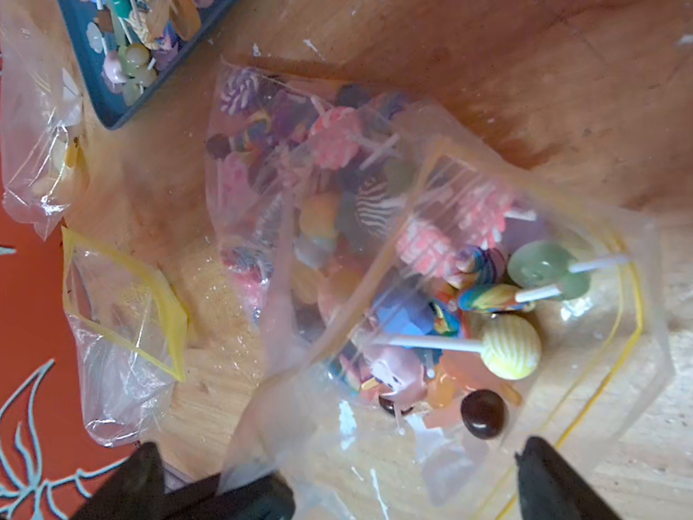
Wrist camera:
Going 130 mm along the direction the fingers point: short of the ziploc bag @ (x=127, y=316) still?
yes
From the wrist camera, does the ziploc bag @ (x=127, y=316) show up left or right of the gripper?
left
